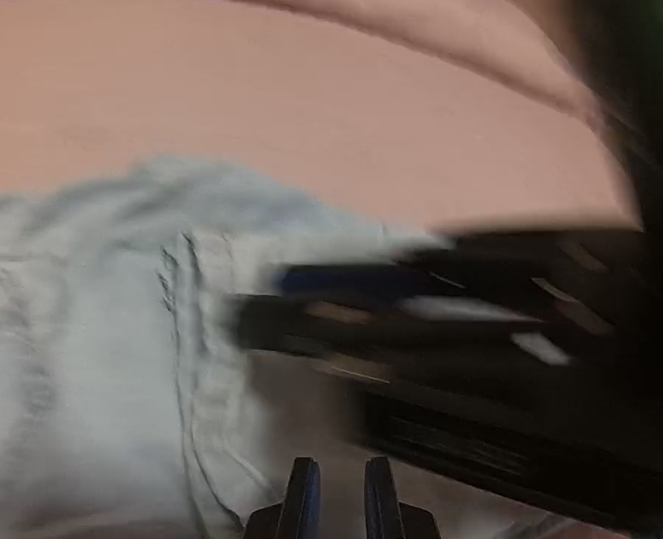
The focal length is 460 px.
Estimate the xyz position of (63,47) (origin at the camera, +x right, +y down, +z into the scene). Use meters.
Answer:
(-0.224, -0.199, 0.310)

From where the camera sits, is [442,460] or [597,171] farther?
[597,171]

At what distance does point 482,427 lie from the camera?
0.266ft

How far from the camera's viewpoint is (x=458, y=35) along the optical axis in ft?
1.948

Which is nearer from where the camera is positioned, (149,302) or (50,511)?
(50,511)

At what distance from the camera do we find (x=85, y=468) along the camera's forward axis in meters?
0.141

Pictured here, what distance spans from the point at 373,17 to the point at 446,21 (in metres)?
0.113

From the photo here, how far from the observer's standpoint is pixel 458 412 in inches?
3.36

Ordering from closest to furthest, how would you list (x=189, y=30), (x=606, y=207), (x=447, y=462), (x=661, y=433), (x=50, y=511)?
(x=661, y=433) → (x=447, y=462) → (x=50, y=511) → (x=189, y=30) → (x=606, y=207)

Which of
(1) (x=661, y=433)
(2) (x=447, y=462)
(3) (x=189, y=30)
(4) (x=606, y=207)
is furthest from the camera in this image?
(4) (x=606, y=207)

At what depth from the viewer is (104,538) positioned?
12.9 cm

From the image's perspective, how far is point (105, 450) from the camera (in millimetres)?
148

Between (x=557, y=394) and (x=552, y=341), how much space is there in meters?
0.017

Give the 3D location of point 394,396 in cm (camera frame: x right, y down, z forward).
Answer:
(1.3, 2.7, 9.5)

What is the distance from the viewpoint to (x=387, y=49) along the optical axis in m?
0.533

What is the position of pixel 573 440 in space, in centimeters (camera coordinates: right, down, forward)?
(4.3, 2.9, 6.9)

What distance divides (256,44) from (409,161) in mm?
195

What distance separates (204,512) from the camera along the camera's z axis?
145mm

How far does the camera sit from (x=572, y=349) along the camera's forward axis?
3.51 inches

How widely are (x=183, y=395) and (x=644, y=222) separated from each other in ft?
0.535

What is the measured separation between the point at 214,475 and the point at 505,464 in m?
0.114

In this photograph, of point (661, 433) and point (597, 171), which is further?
point (597, 171)
